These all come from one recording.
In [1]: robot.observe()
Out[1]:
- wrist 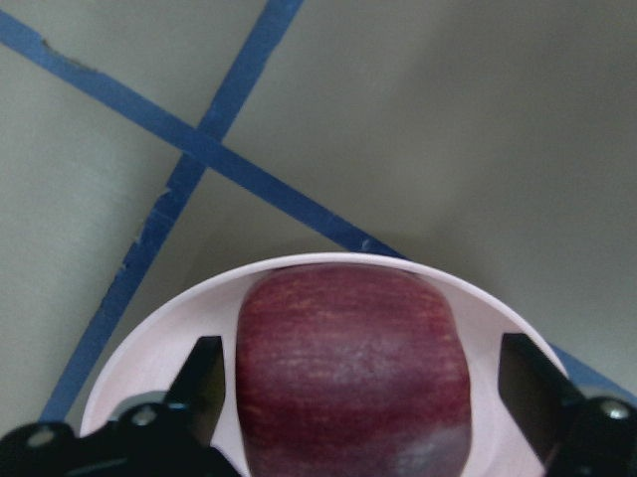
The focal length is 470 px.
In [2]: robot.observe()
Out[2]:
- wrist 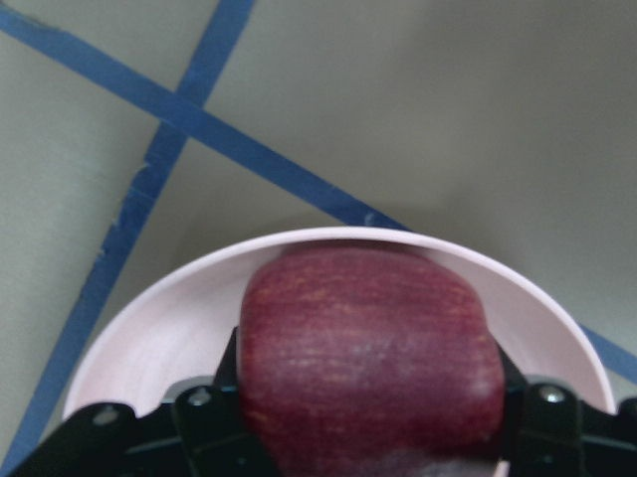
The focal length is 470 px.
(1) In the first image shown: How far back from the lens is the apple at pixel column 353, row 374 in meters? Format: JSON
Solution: {"result_m": 0.118}
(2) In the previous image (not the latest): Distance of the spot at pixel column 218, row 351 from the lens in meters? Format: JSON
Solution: {"result_m": 0.137}
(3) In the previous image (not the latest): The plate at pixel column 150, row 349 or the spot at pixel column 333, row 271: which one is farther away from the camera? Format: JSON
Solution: {"result": "plate at pixel column 150, row 349"}
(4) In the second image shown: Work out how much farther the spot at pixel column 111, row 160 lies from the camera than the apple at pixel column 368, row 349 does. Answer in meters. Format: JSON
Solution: {"result_m": 0.042}
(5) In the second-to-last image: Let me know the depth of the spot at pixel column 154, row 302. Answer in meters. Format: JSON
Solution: {"result_m": 0.186}
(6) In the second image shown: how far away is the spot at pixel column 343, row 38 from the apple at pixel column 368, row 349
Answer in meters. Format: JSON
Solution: {"result_m": 0.092}
